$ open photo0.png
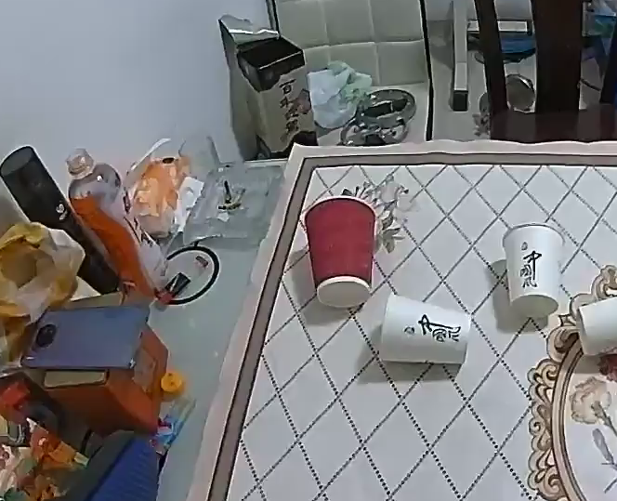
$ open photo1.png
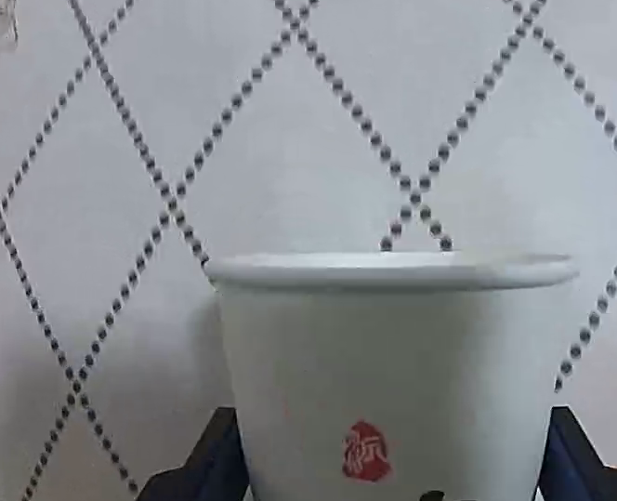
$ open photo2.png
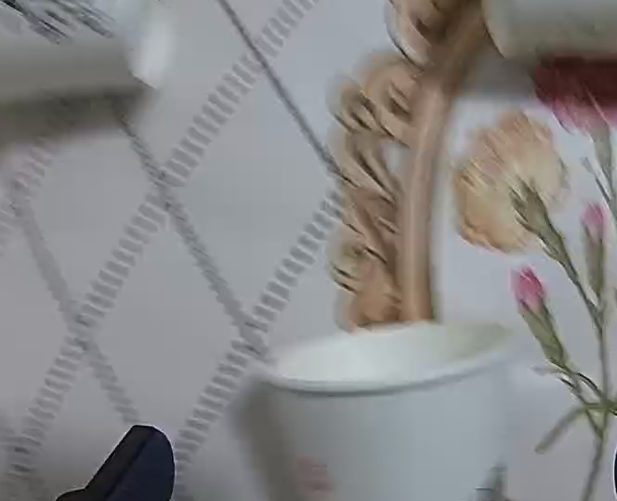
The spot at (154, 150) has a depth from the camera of 0.222 metres.
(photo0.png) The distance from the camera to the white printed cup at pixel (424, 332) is 0.562 metres.
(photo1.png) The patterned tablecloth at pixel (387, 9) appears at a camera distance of 0.158 metres.
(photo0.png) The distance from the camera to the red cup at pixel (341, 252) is 0.651 metres.
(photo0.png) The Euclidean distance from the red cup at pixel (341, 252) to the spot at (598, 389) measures 0.324 metres.
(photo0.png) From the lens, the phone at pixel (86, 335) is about 0.571 metres away.
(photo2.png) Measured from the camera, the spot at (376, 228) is 0.212 metres away.
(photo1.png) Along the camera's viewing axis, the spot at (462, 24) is 0.153 metres out.
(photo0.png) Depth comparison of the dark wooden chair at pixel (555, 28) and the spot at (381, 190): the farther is the dark wooden chair at pixel (555, 28).
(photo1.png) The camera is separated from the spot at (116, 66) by 0.172 metres.
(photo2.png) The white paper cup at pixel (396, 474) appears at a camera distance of 0.132 metres.
